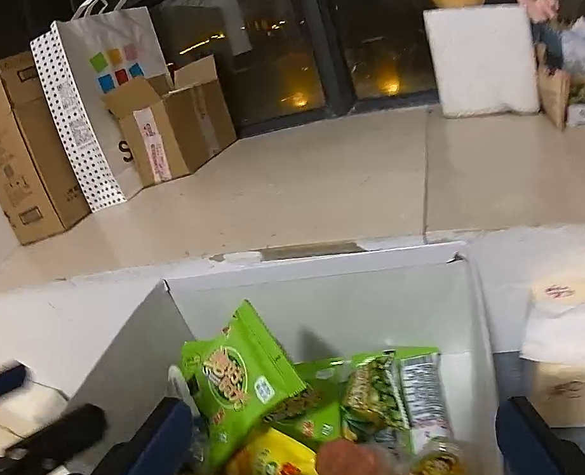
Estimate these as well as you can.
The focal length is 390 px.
Prompt: Tell me the distance from the camera to pixel (444, 27). I need it in centimetres.
Response: About 49.8 cm.

Prompt: In terms of distance from the camera, does the white foam box seen at (481, 63) exceed the yellow packet seen at (278, 463)? Return a boolean.
Response: True

Prompt: whether the green packet seen at (237, 380) is farther from the viewer than the dotted paper bag seen at (94, 94)
Return a boolean.
Response: False

Prompt: is the silver-white bar seen at (424, 399) closer than 20 cm to the camera
Return a boolean.
Response: False

Prompt: camera to the round reddish snack seen at (351, 469) distance pls
I need it in centimetres.
Response: About 20.8 cm.

Prompt: What distance is pixel (209, 185) from the camera at? I need it in centimetres.
Response: About 58.9 cm.

Prompt: Range to pixel (562, 336)? I need it in centimetres.
Response: About 19.8 cm.

